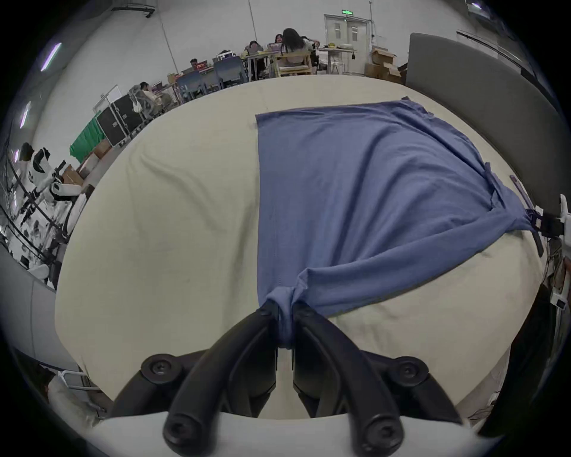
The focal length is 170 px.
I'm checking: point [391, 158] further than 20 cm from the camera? yes
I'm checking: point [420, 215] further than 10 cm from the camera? yes
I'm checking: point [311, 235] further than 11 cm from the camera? yes
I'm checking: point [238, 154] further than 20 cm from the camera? yes
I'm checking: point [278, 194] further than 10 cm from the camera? yes
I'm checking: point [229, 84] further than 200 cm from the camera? yes
